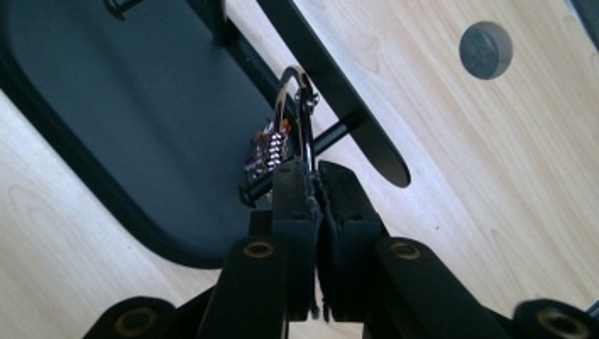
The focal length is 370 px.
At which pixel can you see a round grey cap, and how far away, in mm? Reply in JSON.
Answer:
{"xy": [486, 50], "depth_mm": 332}

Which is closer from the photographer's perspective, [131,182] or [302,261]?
[302,261]

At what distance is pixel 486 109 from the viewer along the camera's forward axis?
0.333 meters

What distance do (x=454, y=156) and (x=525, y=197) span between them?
79 millimetres

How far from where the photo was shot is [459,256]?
334 mm

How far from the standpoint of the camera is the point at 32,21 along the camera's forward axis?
0.269 meters

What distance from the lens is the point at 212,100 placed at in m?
0.292

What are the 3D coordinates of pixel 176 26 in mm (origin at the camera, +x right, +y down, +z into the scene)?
(-96, -112, 285)

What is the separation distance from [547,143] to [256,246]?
0.357 metres

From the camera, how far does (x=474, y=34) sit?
0.330m

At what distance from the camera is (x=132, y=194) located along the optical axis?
285mm

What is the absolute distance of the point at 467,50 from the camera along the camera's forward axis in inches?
12.96

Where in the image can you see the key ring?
(300, 97)

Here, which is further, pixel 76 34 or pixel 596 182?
pixel 596 182

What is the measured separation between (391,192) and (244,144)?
0.133 meters

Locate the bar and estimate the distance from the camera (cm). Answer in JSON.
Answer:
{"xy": [329, 78], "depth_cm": 11.2}

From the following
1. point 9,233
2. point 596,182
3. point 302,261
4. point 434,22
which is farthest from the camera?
point 596,182

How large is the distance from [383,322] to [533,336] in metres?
0.025

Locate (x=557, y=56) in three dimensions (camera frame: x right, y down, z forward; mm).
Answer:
(231, -101, 343)

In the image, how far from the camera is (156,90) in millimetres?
285
